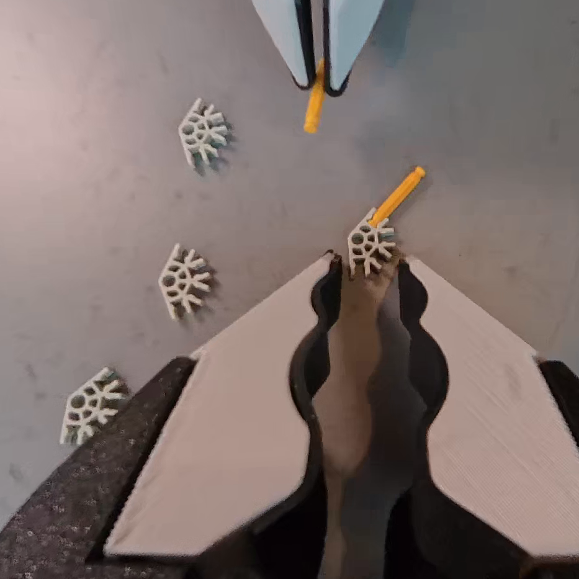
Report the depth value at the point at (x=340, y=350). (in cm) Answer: 14.8 centimetres
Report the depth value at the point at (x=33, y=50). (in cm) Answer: 18.8 centimetres
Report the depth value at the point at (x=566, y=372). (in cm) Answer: 8.5 centimetres
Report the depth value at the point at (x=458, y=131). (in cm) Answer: 16.2 centimetres
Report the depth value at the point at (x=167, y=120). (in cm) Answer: 17.6 centimetres
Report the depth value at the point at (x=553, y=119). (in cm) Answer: 15.9 centimetres
